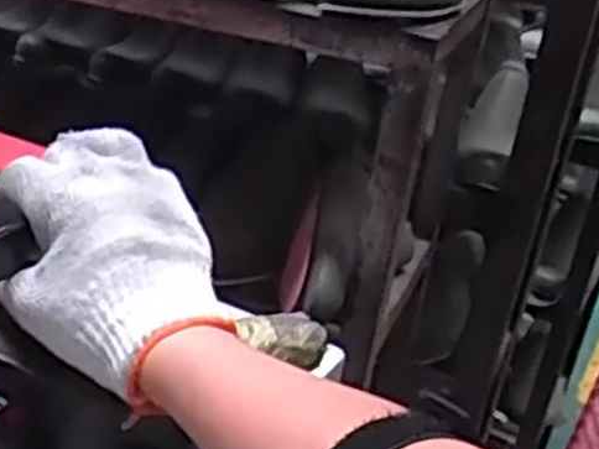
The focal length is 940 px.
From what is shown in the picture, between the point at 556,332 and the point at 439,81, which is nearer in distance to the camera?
the point at 439,81

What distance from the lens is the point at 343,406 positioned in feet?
1.11

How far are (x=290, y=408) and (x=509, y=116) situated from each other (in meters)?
0.73

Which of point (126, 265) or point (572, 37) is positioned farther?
point (572, 37)

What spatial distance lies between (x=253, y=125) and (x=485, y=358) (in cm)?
35.8

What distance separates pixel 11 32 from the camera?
1137 millimetres

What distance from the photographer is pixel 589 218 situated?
124.3 cm

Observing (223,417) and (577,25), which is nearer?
(223,417)

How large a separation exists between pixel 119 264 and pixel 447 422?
0.585ft

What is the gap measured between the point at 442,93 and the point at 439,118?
0.03 m

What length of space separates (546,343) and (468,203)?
1.545ft

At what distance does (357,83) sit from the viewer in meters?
1.04

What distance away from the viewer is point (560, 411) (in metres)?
1.48

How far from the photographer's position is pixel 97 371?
0.42 meters

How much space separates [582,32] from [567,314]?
56.5cm

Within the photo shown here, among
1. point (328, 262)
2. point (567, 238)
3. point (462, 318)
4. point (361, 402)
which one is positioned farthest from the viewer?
point (567, 238)

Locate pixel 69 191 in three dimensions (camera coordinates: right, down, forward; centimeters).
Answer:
(-10.9, -1.6, 43.8)

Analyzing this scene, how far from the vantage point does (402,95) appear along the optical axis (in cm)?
64.6

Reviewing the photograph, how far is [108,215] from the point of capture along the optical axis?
0.44 meters

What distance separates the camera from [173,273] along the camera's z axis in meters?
0.45

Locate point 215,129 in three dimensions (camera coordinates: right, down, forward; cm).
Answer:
(-8.7, -9.9, 97.4)

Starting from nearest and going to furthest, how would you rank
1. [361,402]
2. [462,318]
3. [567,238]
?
[361,402]
[462,318]
[567,238]

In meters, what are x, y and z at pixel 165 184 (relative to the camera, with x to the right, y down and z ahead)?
(-0.070, -0.021, 0.484)
